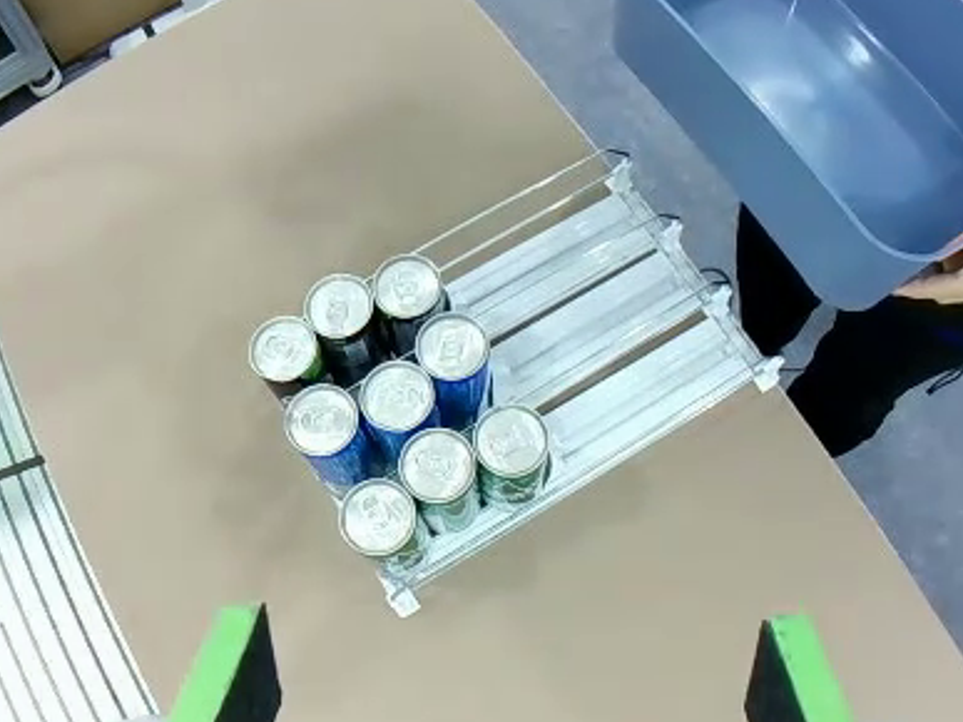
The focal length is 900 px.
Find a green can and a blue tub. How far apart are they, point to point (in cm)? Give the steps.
Green can: pixel (508, 436), depth ≈ 60.1 cm
Blue tub: pixel (857, 100), depth ≈ 57.5 cm
Offset across the image ≈ 34.1 cm
Depth offset = 60.1 - 57.5 = 2.6 cm
Distance = √(offset across the image² + depth offset²) = √(34.1² + 2.6²) = 34.2 cm
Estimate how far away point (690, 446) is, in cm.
73.9
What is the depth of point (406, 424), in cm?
60.4
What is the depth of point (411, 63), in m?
0.87
